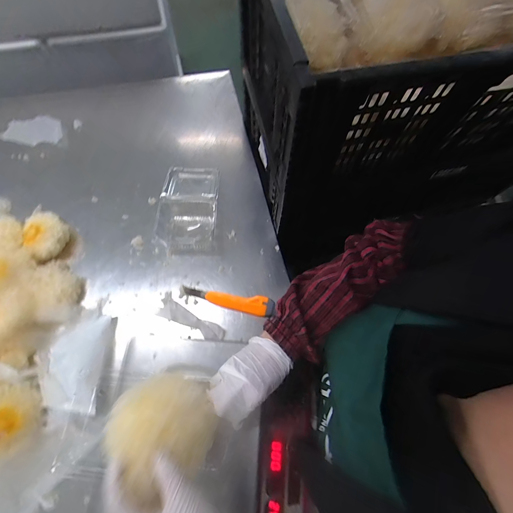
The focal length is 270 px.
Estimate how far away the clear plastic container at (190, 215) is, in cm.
64.2
